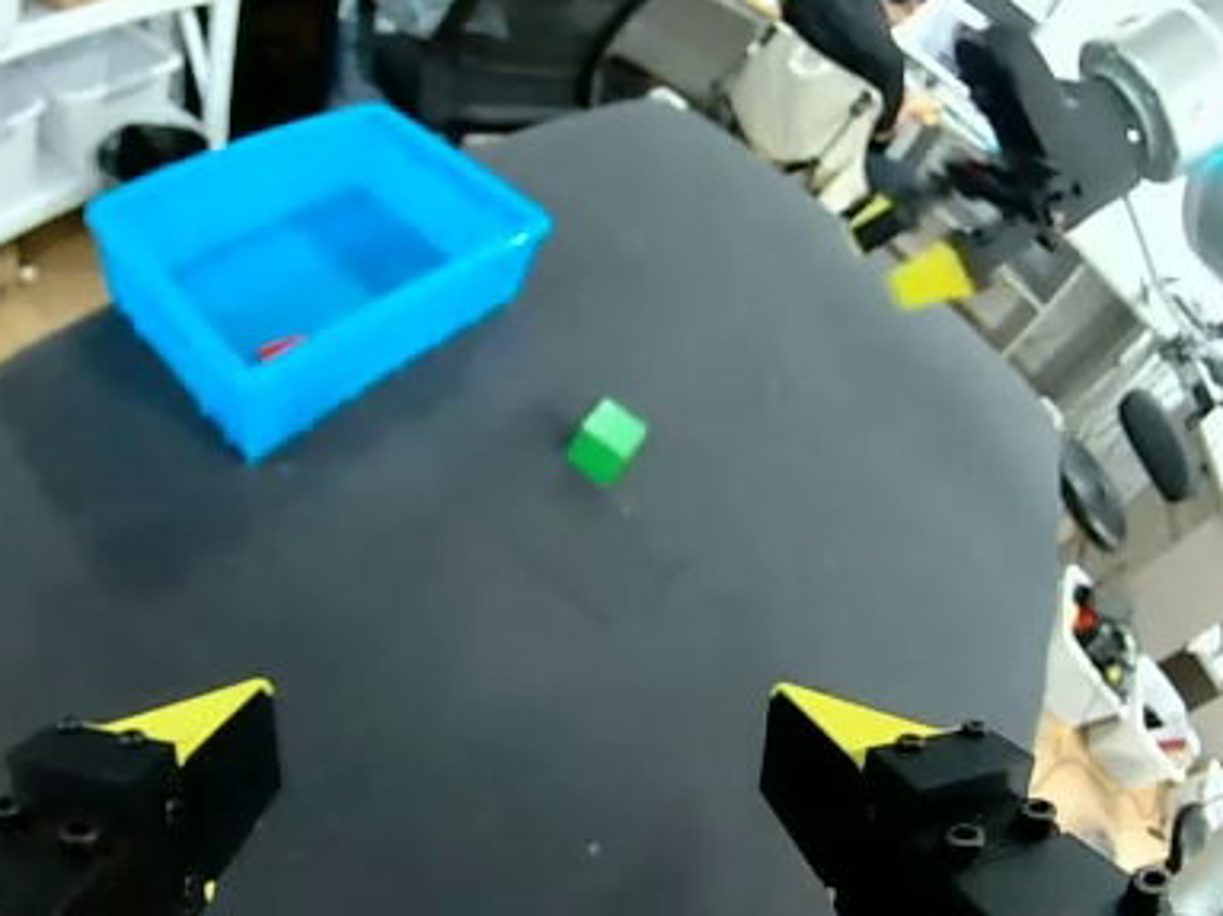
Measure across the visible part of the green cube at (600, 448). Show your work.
Actual size ≈ 4.5 cm
Edge pixels: (582, 476), (626, 410)
Size in the image = sqrt((626 - 582)^2 + (476 - 410)^2) = 79 px
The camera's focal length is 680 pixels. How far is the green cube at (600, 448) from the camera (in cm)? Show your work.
Depth = focal length * actual size / size in the image = 680 * 4.5 / 79 = 38.7 cm
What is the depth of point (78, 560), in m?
0.262
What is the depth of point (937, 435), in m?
0.542
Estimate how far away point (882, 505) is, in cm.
45.7
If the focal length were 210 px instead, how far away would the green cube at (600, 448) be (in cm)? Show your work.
Depth = focal length * actual size / size in the image = 210 * 4.5 / 79 = 12.0 cm
